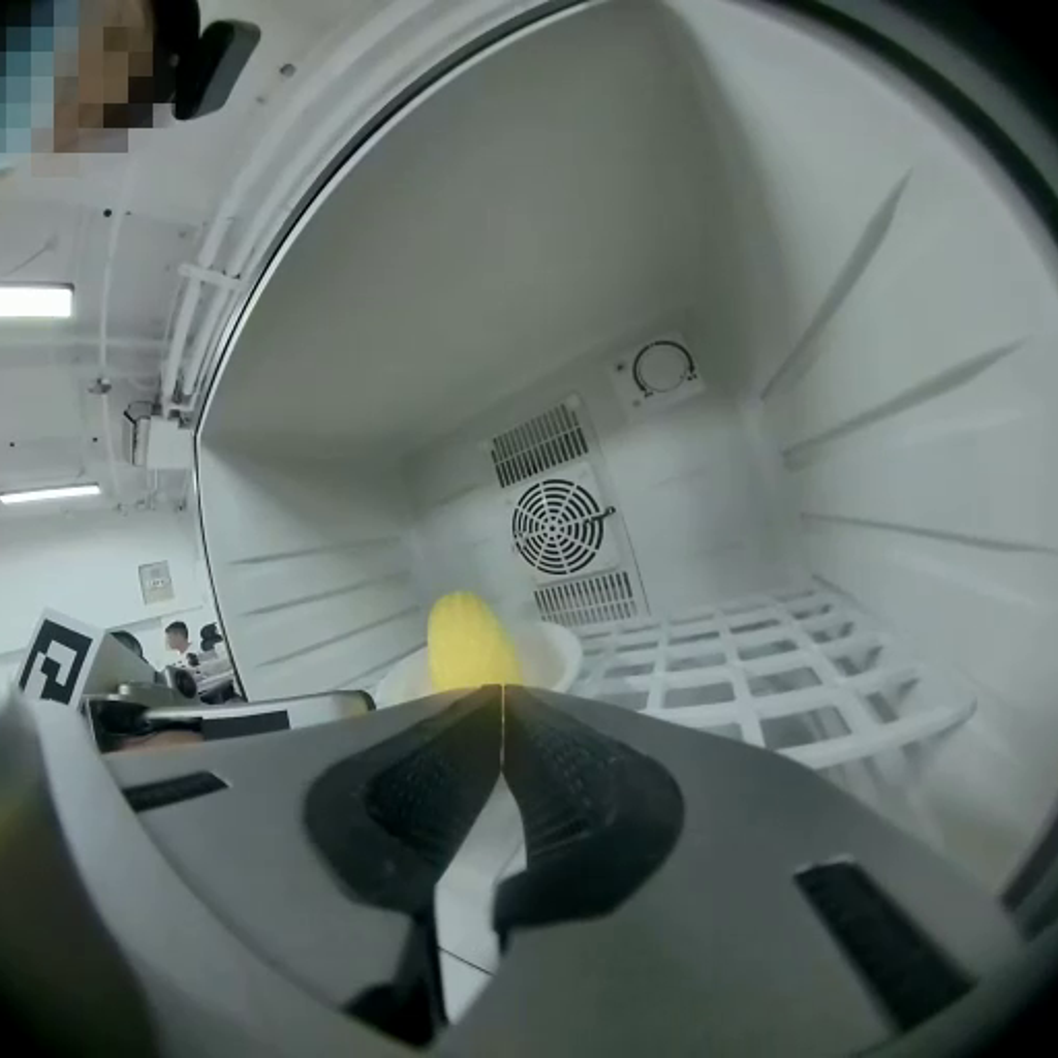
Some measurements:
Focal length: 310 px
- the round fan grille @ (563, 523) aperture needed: 8.1cm
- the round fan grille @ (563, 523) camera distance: 25.7cm
